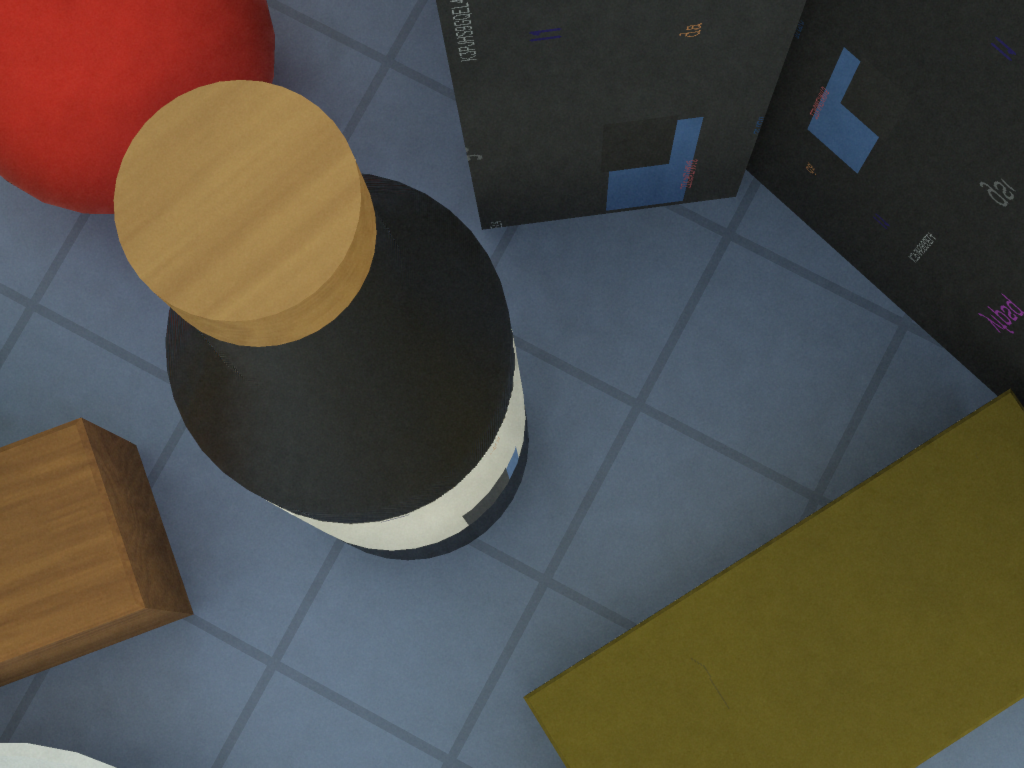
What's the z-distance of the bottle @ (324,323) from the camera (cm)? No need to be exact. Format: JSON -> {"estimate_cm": 22}
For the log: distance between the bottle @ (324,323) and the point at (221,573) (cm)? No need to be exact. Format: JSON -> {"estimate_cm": 22}
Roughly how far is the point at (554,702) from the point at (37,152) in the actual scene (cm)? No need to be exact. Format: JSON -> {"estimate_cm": 17}
